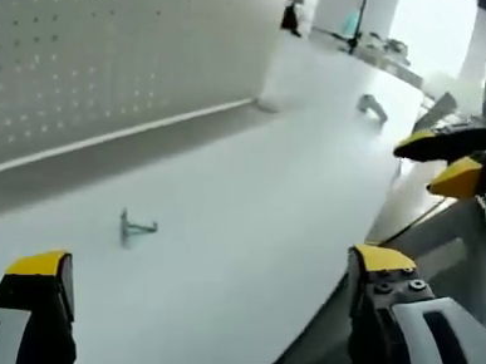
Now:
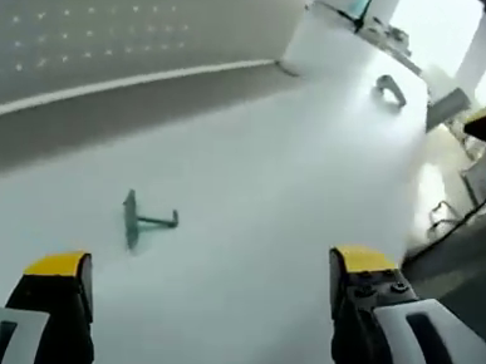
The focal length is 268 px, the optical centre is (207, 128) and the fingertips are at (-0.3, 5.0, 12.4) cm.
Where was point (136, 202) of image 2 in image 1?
[126, 216]
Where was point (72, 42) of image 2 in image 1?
[66, 97]
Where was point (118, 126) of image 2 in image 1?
[117, 166]
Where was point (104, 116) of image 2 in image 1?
[105, 159]
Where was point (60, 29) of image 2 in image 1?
[56, 90]
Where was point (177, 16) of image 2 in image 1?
[156, 75]
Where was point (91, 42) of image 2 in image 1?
[83, 97]
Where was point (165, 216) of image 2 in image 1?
[146, 224]
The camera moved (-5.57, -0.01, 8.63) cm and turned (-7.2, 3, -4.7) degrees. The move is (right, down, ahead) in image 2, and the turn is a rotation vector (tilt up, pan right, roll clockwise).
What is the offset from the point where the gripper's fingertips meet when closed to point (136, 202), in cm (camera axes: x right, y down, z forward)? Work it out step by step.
Match in image 1: (126, 216)
Lens distortion: too large to triangulate
Depth ≈ 19.3 cm
Right of the camera ≈ -5.4 cm
Down from the camera ≈ 5.7 cm
Offset = (right, down, depth) - fingertips = (-5.4, 5.7, 19.3) - (-0.3, 5.0, 12.4) = (-5.1, 0.7, 6.9) cm
Between the fingers? no
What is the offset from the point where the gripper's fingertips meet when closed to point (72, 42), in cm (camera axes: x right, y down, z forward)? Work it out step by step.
Match in image 1: (66, 97)
Lens distortion: too large to triangulate
Depth ≈ 23.9 cm
Right of the camera ≈ -13.9 cm
Down from the camera ≈ -8.9 cm
Offset = (right, down, depth) - fingertips = (-13.9, -8.9, 23.9) - (-0.3, 5.0, 12.4) = (-13.6, -13.9, 11.5) cm
Between the fingers? no
